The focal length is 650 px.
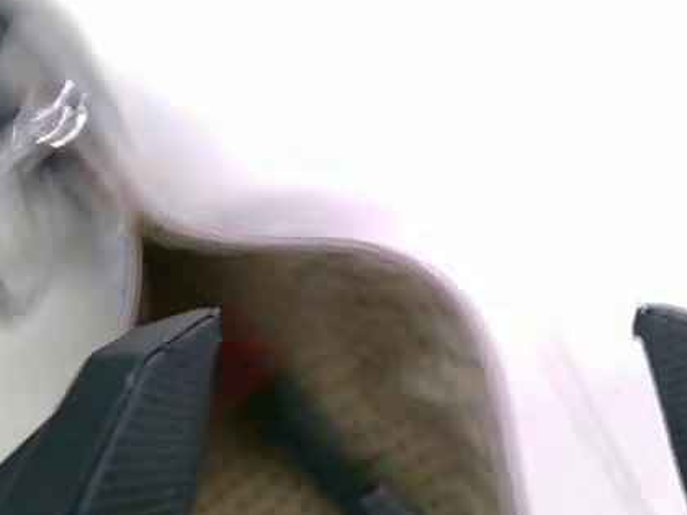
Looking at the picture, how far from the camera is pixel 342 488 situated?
0.249 meters

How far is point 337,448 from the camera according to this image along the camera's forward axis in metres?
0.255

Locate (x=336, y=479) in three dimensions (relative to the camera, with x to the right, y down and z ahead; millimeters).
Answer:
(-3, 87, 250)

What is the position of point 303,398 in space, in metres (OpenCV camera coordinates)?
(-0.016, 0.058, 0.263)

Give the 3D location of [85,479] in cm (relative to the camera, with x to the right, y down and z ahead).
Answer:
(-2.4, 2.0, 5.9)

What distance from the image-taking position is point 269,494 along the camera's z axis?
0.796 feet

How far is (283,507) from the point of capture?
242 millimetres

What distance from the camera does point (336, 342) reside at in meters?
0.269

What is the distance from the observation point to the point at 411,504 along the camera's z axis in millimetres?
252

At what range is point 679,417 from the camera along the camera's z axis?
3.44 inches

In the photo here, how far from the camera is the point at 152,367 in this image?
0.074m

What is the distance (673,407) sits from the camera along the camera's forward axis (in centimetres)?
8.9
